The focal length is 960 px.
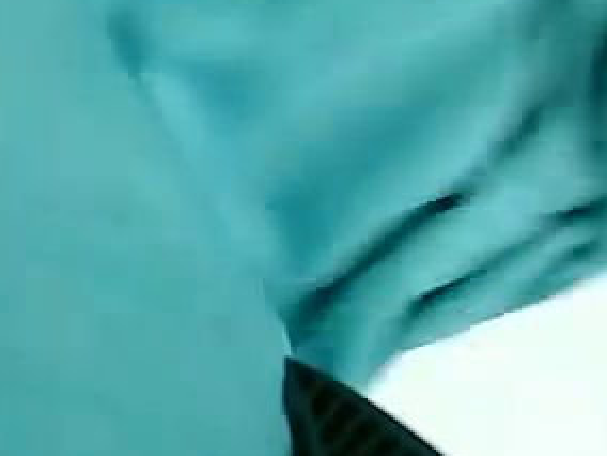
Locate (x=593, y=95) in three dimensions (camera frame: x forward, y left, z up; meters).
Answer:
(0.180, -0.054, 0.025)

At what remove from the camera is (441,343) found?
0.216 meters

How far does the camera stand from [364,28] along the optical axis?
0.545 feet

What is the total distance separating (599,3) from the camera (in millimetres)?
174

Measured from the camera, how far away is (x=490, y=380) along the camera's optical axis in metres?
0.221

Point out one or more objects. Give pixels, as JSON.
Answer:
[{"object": "teal shirt", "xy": [259, 118]}]

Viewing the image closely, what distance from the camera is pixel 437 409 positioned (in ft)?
0.738

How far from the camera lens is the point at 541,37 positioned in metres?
0.174

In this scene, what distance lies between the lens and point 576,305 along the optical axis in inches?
8.35

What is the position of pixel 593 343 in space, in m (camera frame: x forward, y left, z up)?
(0.217, -0.065, -0.026)

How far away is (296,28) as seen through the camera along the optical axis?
0.165 meters
